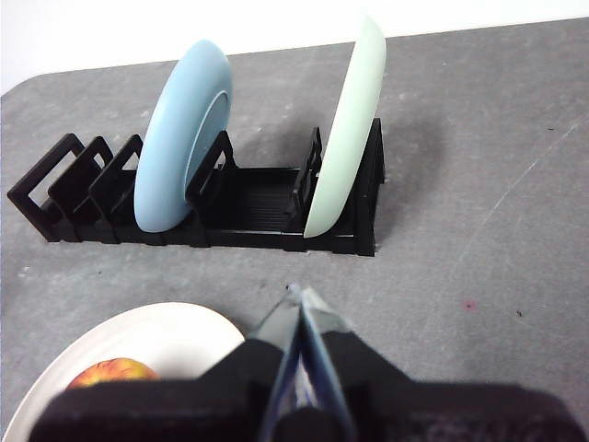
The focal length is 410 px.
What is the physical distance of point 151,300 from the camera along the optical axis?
16.35 inches

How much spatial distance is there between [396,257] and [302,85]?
0.384 meters

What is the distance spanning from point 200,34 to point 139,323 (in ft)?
2.046

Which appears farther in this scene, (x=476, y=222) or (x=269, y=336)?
(x=476, y=222)

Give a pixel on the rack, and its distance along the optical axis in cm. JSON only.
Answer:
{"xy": [249, 216], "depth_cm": 46.6}

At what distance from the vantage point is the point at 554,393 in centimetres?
28.5

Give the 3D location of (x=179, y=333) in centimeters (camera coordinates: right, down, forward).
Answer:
(-10.9, 10.1, 36.9)

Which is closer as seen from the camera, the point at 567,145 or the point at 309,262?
the point at 309,262

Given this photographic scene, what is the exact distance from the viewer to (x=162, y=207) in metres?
0.376

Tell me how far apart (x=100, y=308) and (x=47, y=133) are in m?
0.458

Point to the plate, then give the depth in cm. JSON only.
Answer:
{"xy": [175, 335], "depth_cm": 36.9}

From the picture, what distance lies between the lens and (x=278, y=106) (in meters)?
0.636

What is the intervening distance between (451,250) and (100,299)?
1.155ft

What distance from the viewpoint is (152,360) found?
1.195ft

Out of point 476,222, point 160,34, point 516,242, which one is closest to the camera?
point 516,242

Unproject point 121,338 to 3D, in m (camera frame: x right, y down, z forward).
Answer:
(-0.161, 0.106, 0.374)

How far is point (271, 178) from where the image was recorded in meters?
0.498

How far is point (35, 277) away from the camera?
47.2 centimetres

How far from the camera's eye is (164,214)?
38.6 cm
